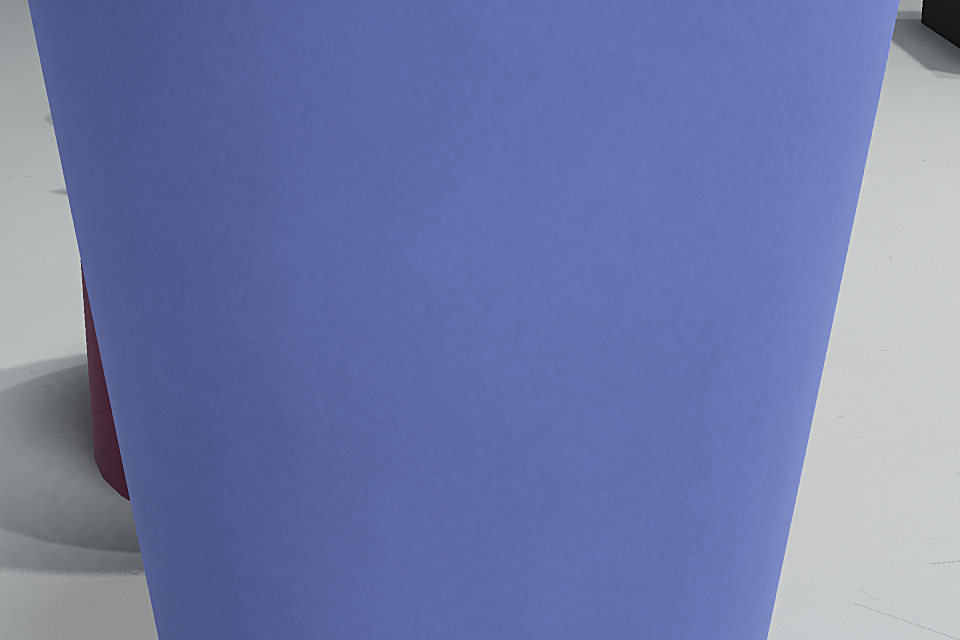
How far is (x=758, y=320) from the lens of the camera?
0.15m

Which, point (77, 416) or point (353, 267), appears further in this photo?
point (77, 416)

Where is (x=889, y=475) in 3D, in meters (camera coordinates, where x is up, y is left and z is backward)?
(-0.029, -0.078, -0.308)

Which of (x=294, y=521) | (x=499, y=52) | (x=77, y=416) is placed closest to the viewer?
(x=499, y=52)

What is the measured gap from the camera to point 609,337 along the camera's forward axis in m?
0.14

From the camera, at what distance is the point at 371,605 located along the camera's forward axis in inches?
6.00

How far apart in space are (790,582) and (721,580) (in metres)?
0.11

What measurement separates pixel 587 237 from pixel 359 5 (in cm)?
2.7

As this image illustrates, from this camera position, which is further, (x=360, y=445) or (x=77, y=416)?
(x=77, y=416)

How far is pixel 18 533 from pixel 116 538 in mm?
17

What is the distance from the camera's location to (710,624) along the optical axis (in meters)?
0.16

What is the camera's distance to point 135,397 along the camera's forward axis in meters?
0.16

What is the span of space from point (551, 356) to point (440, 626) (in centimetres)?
2.9

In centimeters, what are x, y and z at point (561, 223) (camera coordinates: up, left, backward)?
(0.8, -0.7, -13.7)

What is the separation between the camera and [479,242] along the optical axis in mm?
136

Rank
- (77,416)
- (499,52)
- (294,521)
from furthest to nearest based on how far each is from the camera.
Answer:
(77,416) > (294,521) > (499,52)

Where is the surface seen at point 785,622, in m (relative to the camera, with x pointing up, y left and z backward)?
(-0.047, -0.047, -0.251)

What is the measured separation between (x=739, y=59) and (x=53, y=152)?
1.650ft

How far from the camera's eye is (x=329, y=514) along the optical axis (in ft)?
0.49

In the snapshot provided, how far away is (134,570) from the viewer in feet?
0.88

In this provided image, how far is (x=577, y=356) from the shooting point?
0.467 feet
